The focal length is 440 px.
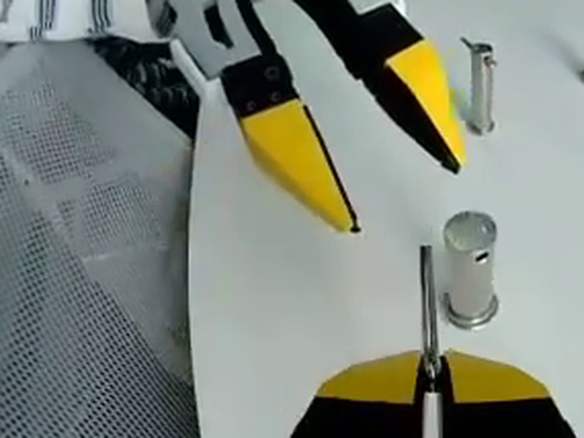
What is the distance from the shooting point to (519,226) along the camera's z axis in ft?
0.696

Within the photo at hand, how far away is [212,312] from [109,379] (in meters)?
0.077

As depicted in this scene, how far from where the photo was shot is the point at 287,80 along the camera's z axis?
0.141m

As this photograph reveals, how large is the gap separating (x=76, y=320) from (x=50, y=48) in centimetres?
18.3

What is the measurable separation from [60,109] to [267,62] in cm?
20.0

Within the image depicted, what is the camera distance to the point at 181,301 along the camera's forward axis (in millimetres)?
288

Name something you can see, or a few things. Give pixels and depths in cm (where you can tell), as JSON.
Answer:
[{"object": "thin cotter pin", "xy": [427, 285]}, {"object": "short upright metal pin", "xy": [468, 265], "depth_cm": 14.9}]

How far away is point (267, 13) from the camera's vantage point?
50.2cm

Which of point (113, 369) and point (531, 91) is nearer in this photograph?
point (113, 369)

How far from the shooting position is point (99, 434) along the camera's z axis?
0.199 metres

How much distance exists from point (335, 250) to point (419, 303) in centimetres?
5.8

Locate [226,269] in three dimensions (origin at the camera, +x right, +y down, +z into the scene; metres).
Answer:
(-0.040, 0.030, 0.258)

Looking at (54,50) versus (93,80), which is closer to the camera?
(54,50)

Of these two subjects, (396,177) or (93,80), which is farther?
(93,80)

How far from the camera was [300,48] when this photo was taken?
1.352 feet

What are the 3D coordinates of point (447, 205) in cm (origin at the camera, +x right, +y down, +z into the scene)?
(8.8, -0.7, 23.7)

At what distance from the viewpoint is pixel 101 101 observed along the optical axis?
0.298 metres

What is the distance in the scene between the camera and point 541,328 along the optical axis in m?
0.174
